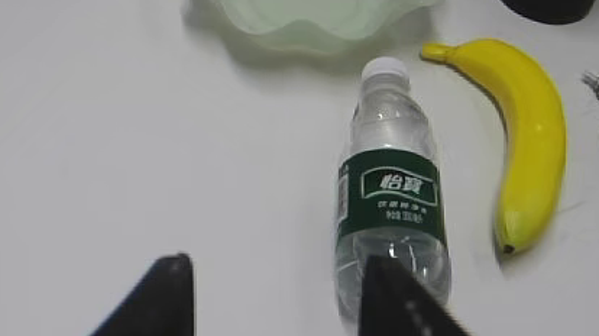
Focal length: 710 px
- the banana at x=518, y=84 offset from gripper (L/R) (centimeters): right 17
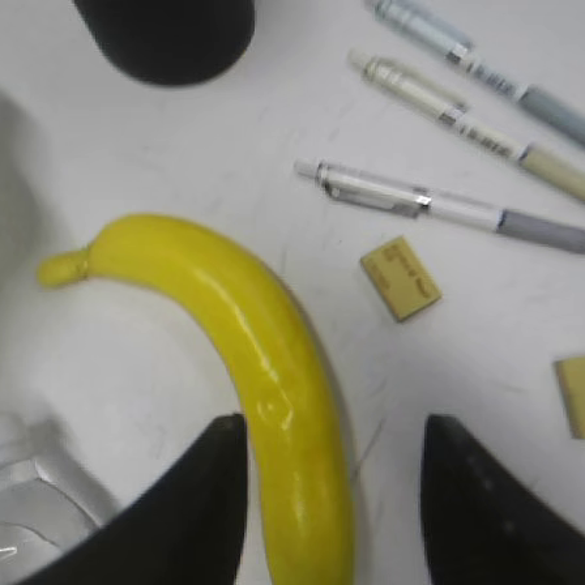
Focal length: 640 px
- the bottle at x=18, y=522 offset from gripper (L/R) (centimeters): left 10
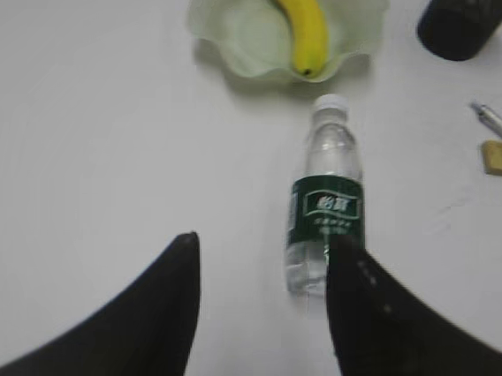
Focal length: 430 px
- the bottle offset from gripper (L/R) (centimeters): right 5
